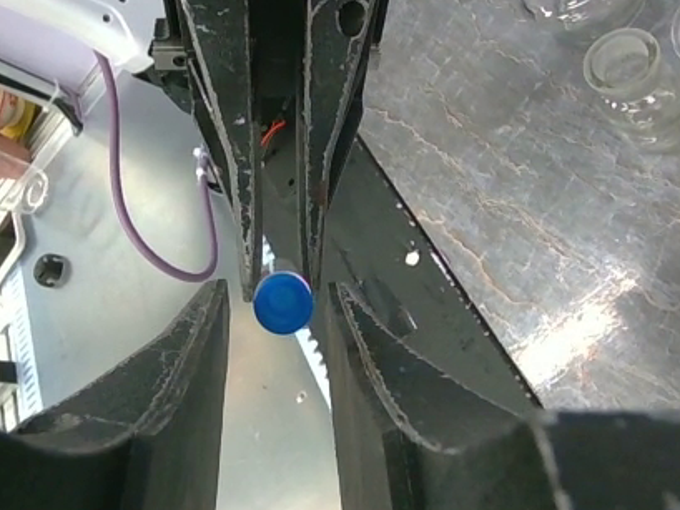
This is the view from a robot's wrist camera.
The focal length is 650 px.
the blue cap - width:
1.3cm.
